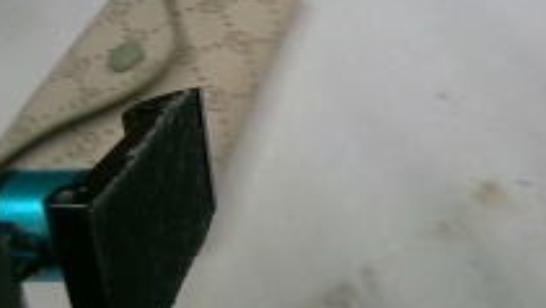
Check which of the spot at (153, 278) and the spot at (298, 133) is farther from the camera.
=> the spot at (298, 133)
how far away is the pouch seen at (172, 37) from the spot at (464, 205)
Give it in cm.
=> 9.9 centimetres
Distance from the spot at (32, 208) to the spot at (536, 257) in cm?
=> 11.9 centimetres
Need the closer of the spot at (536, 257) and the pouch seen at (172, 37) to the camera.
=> the spot at (536, 257)
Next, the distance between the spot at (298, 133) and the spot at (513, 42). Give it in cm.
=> 8.2 centimetres
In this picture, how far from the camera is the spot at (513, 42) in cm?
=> 18.6 centimetres
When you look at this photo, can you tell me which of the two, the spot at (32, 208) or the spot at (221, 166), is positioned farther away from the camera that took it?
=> the spot at (221, 166)
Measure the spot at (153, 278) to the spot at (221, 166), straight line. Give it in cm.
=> 8.8 centimetres
